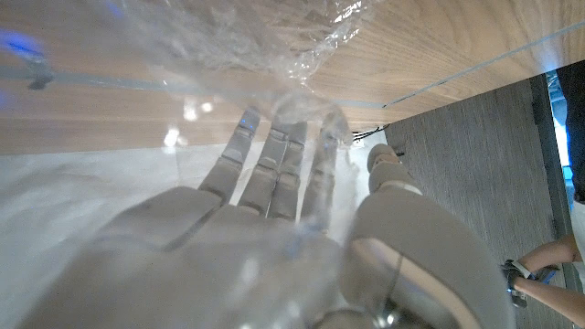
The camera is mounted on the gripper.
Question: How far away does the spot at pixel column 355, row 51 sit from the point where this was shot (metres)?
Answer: 0.19 m

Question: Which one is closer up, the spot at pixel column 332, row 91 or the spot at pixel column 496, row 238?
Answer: the spot at pixel column 332, row 91

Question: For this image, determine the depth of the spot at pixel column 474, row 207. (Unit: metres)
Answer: 1.45 m

